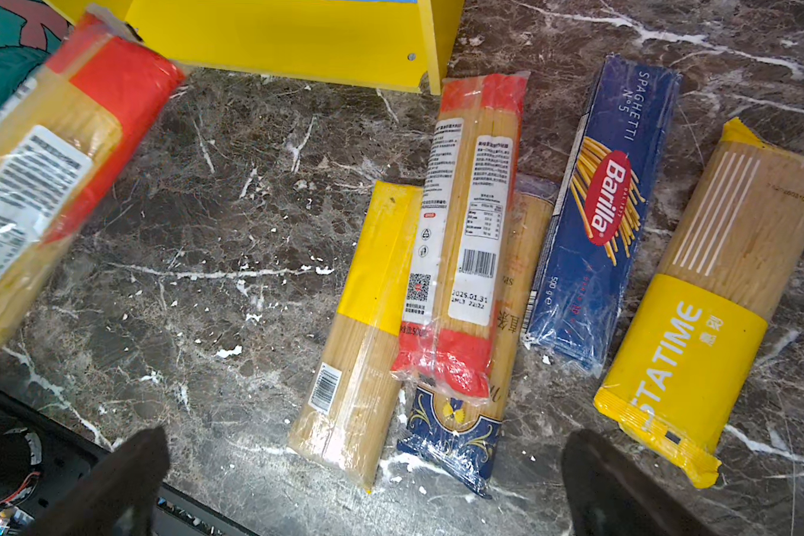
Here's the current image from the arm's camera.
I need the image direction: is the yellow Statime bag located at [685, 356] up or down from the Barilla box located at [594, 233] in this shot?
Answer: down
In this photo, is the yellow Statime bag located at [685, 356] on the right or the left side of the gripper?
Answer: right
Determine whether a 140 millimetres forward translation of the gripper moves the fingertips beyond the point level with the Barilla box located at [594, 233].
Answer: no
Toward which side of the photo does the Barilla box located at [594, 233] have to be moved to sit in line with the gripper?
Answer: left
